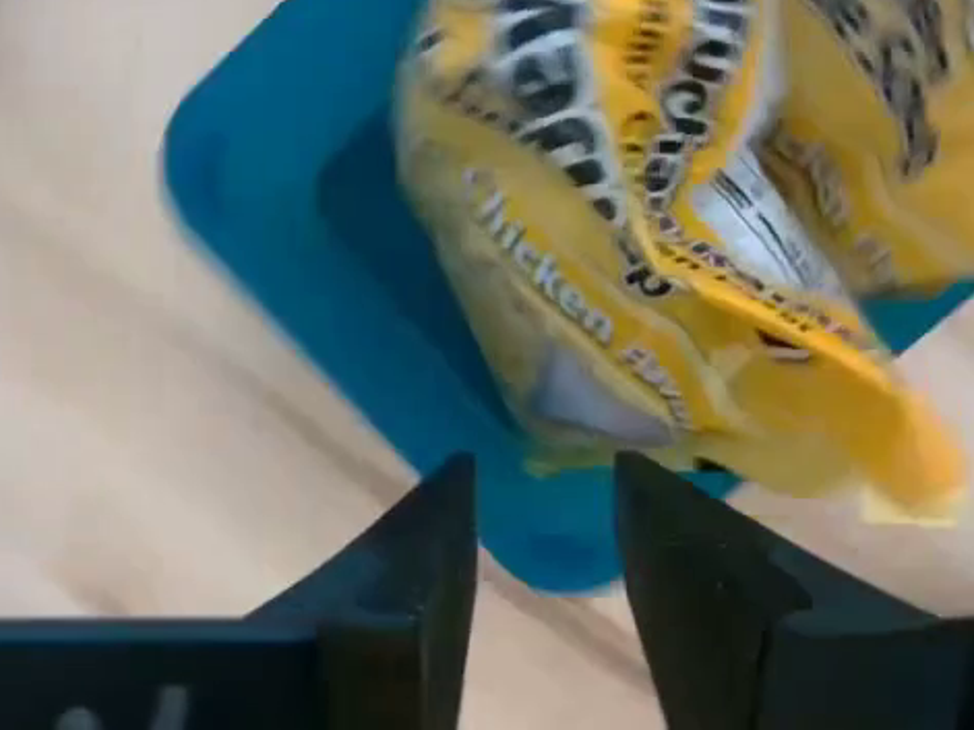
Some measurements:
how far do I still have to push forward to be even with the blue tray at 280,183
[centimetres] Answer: 10.0 cm.
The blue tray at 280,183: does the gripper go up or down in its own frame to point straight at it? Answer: Up.
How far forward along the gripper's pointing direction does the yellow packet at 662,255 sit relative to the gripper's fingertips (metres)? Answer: 0.010 m.
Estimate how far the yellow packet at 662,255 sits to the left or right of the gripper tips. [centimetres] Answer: 1.7 cm right.
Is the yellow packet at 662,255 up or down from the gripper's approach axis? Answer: Up.
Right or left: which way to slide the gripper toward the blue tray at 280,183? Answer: Left.
